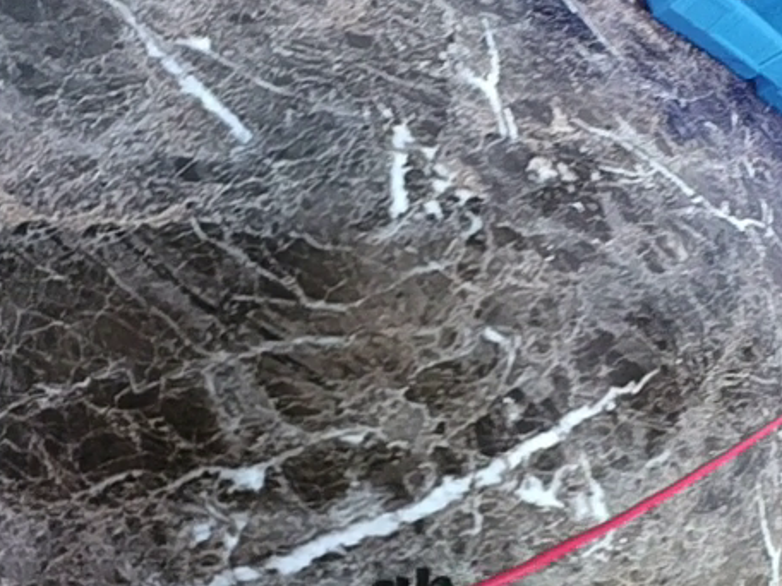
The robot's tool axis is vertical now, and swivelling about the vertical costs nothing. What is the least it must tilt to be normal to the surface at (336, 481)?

roughly 0°

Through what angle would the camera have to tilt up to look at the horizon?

roughly 56°

